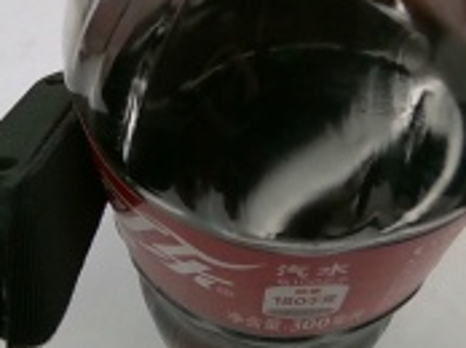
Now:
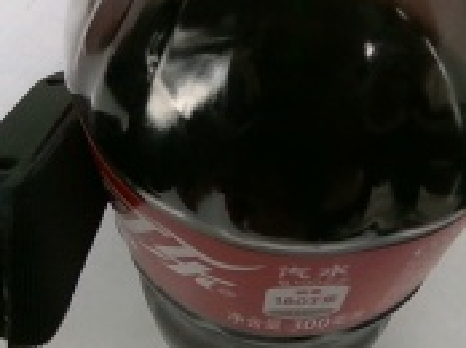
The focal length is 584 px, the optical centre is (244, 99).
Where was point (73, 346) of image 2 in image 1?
hidden
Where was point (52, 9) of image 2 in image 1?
out of view
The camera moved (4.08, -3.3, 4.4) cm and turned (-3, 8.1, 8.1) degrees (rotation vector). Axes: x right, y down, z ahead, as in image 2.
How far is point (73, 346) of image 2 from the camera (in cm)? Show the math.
Match in image 1: hidden, so can't triangulate
Estimated depth ≈ 17.7 cm
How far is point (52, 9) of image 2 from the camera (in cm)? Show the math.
Match in image 1: out of view, so can't triangulate
Estimated depth ≈ 24.9 cm
